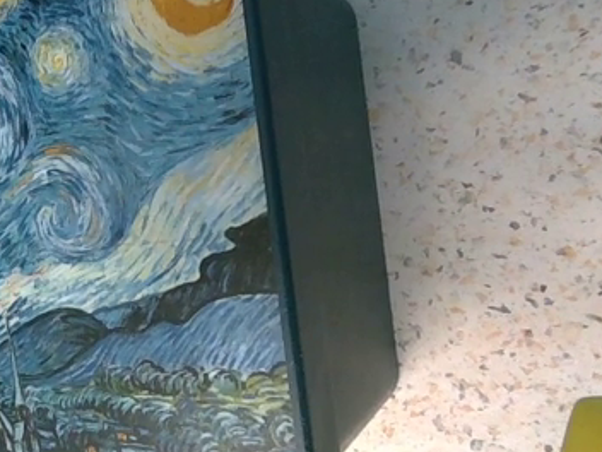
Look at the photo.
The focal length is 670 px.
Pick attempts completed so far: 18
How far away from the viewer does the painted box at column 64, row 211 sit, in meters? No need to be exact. 0.15m
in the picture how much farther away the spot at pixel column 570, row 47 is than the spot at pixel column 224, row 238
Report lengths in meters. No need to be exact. 0.04m
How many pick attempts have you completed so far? 18 pick attempts
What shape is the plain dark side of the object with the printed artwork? It is a long, roughly rectangular panel with rounded corners at its outer edge.
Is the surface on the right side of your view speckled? Yes, the pale surface is covered in small brown and grey specks.
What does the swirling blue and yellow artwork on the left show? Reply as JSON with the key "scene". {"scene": "a starry night sky over hills"}
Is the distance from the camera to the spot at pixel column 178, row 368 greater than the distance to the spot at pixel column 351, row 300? no
